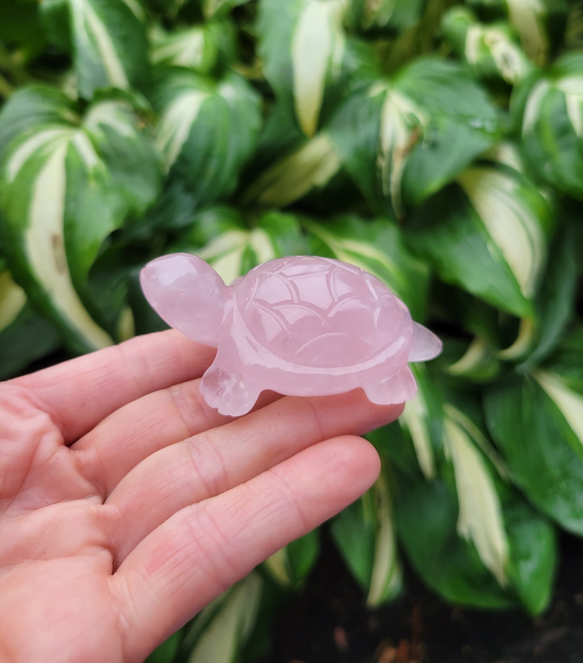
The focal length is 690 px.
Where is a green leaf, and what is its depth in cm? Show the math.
Location: (475, 525)
Edges: (445, 404), (533, 613)
Apparent span = sqrt((533 - 445)**2 + (613 - 404)**2) = 227 px
Real span ~ 10.0 cm
Distance from the camera = focal length * real span / apparent span = 690 * 10.0 / 227 = 30.4 cm
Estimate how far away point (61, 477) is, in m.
0.241
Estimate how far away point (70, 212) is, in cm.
26.6
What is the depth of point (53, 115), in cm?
29.8
